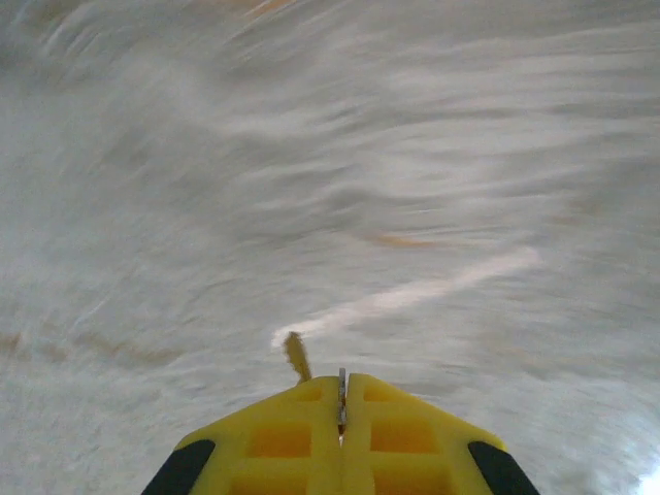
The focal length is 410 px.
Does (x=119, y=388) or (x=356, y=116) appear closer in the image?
(x=356, y=116)

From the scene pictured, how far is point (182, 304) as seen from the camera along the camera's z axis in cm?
13.8

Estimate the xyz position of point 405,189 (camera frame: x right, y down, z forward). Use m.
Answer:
(0.025, -0.019, 0.129)

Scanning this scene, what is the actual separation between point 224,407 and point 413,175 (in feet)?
0.355

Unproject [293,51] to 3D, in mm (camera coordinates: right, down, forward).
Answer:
(-10, -56, 115)

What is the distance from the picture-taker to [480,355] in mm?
150

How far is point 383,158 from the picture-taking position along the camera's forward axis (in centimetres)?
12.6

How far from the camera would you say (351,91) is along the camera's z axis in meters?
0.120

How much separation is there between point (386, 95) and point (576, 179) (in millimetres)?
69

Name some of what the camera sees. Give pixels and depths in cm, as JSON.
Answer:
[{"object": "key", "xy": [341, 394], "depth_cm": 8.0}]

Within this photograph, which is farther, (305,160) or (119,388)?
(119,388)

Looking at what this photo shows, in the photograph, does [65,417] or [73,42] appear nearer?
[73,42]

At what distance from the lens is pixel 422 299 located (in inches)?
5.57

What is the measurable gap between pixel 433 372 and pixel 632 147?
10.1 cm

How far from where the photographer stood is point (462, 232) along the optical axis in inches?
5.31

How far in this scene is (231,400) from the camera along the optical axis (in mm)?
150

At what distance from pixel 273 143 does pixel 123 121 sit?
0.045 m

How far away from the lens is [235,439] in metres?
0.065
